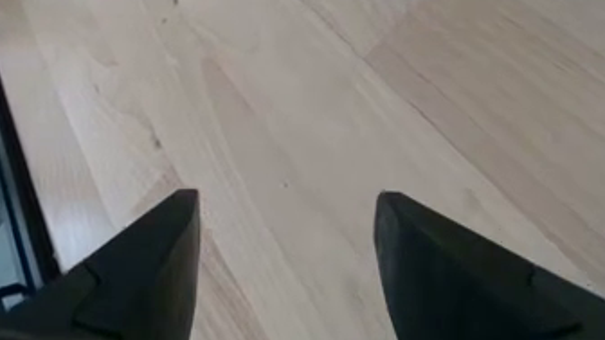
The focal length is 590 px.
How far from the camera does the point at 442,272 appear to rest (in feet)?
0.274

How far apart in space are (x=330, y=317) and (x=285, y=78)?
0.094m

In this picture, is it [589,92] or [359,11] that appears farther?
[359,11]

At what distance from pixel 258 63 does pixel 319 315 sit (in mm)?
106

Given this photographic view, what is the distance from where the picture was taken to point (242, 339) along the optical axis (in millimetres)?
224

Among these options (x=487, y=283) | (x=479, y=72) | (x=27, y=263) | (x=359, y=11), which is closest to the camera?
(x=487, y=283)

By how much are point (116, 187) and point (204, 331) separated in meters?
0.093

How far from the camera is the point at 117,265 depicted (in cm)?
7.3

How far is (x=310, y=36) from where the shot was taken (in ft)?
0.766

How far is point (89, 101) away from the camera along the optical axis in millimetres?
318

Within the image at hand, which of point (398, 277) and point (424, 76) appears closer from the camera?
point (398, 277)

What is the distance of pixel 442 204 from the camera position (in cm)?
18.9

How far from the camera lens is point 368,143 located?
8.21 inches

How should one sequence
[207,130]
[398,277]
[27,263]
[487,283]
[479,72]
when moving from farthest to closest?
[27,263] → [207,130] → [479,72] → [398,277] → [487,283]

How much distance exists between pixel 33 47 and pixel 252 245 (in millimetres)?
243

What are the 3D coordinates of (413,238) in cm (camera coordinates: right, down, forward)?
(1.6, 1.0, 9.2)

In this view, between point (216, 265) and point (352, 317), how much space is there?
0.064 m

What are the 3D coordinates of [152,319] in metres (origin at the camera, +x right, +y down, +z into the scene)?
(-0.018, 0.018, 0.070)

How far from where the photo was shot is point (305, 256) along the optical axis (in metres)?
0.215

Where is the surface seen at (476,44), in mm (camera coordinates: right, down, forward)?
(55, -41, 193)

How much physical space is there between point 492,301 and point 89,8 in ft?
1.078

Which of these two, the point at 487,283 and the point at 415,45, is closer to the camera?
the point at 487,283

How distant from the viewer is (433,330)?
88mm
